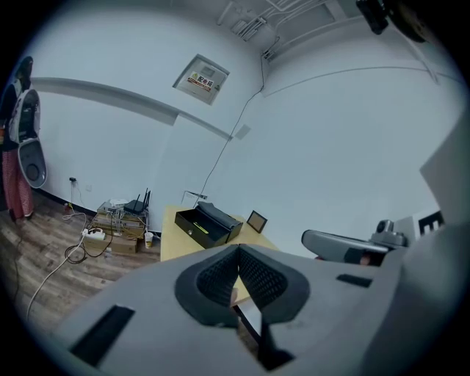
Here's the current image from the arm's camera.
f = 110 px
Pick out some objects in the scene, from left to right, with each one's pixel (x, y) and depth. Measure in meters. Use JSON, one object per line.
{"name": "white paper cup", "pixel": [148, 236], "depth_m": 0.920}
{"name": "black box", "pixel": [205, 231], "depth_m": 0.518}
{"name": "small picture frame", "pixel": [256, 221], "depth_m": 0.780}

